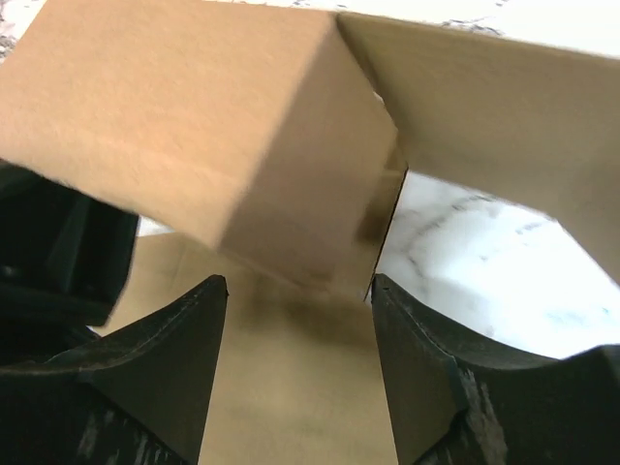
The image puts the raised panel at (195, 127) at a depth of 3 in.
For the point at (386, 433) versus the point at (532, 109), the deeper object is the point at (386, 433).
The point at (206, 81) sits 4 in from the camera.
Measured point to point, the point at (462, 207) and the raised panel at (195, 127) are 5 in apart.
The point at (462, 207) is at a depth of 7 in.
